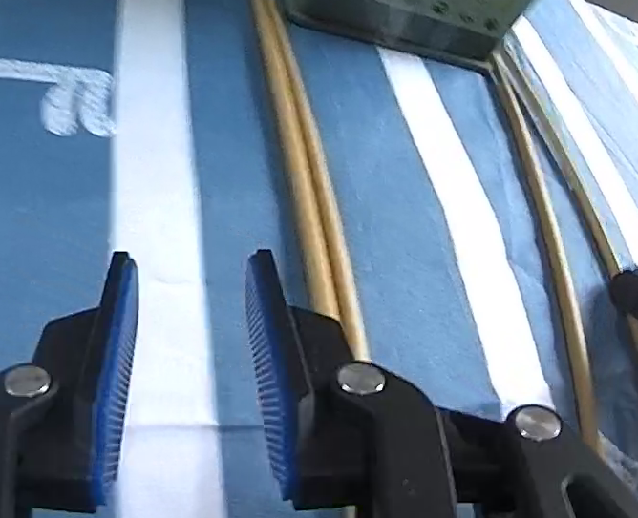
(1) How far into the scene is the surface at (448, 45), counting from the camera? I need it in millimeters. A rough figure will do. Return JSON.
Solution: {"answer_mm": 296}
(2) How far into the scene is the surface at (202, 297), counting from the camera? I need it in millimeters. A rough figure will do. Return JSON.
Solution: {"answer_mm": 176}
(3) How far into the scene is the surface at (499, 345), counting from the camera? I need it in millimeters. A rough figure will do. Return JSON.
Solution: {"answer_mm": 216}
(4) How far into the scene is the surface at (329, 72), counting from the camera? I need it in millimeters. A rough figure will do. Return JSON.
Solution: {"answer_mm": 256}
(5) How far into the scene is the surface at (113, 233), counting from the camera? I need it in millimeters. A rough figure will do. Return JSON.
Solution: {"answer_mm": 172}
